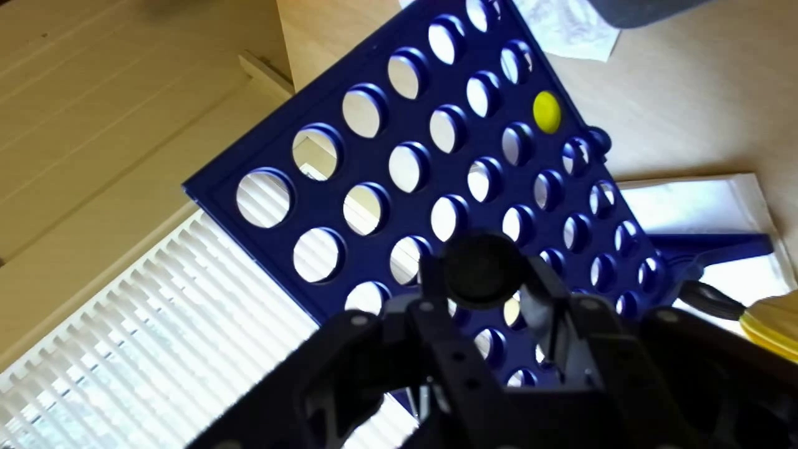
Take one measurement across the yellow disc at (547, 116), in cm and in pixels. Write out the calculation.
True span ≈ 2.6 cm
Edges: (547, 91), (547, 133)
Apparent span = 133 - 91 = 42 px
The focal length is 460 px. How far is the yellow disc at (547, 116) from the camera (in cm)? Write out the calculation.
Distance = focal length * true span / apparent span = 460 * 2.6 / 42 = 28.5 cm
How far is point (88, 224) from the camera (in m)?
0.669
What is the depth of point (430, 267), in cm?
15.7
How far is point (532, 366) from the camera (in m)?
0.259
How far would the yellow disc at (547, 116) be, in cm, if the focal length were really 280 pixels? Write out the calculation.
Distance = focal length * true span / apparent span = 280 * 2.6 / 42 = 17.3 cm
